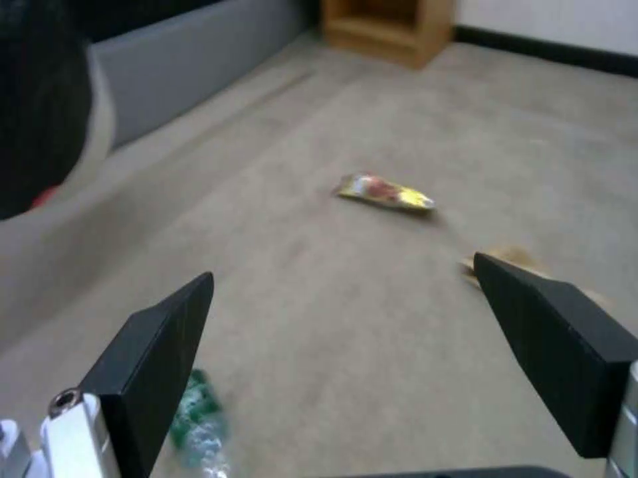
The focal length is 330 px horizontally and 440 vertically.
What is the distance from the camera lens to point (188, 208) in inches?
25.98

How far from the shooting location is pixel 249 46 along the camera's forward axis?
1076 millimetres

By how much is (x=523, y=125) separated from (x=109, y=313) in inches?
37.55

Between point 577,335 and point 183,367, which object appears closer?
point 577,335

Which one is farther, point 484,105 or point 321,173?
point 484,105

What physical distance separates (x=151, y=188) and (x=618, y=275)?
86.5 cm

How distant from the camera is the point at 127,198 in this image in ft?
2.25

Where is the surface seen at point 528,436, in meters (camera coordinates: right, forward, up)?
(0.241, 0.373, -0.174)

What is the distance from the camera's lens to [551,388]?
0.09 m

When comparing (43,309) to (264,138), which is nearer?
(43,309)

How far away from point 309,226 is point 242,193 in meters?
0.17

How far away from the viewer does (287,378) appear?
0.43m

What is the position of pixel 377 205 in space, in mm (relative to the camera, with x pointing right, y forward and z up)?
(116, 648, 43)

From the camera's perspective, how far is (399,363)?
1.426 ft

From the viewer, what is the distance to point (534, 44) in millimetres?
1106

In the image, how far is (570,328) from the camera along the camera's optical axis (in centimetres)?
8.1

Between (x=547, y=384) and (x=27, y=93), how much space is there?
0.43 metres

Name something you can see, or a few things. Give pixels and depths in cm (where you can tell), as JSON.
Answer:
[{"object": "snack wrapper", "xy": [386, 192], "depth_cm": 64.1}, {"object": "bottle", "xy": [199, 419], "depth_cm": 34.1}, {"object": "paper", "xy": [506, 259]}]
